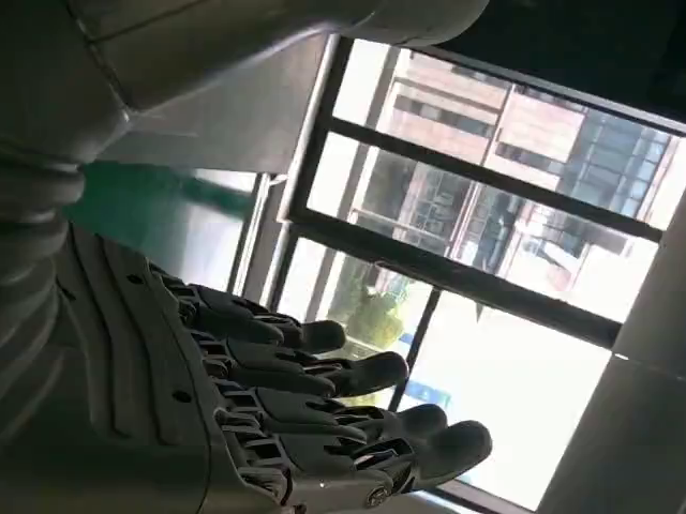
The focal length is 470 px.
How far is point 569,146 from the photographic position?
8.610ft

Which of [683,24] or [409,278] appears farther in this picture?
[409,278]

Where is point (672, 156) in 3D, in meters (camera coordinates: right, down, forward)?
(1.868, -0.570, 2.455)

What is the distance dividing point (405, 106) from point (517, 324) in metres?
1.551

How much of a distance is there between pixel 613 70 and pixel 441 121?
8.419ft

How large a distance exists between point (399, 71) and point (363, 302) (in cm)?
150.4

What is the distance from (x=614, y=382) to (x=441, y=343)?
3.489 feet

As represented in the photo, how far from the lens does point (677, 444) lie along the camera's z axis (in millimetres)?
2342

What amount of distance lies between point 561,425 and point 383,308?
1394 mm

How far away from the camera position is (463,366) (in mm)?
3049

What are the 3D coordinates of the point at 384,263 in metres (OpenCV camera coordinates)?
(0.279, 0.047, 3.057)

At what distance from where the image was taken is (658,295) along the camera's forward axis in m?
2.298

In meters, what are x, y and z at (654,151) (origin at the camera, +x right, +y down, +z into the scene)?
(1.778, -0.605, 2.485)

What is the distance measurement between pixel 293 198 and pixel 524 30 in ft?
9.164

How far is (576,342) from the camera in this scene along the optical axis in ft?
9.097

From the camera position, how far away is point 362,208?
3.046 metres

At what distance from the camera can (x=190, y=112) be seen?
0.523m

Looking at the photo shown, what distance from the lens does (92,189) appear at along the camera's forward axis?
1.531 ft

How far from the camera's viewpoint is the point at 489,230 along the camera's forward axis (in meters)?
2.836

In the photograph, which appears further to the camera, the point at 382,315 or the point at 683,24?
the point at 382,315

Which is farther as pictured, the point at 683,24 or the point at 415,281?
the point at 415,281
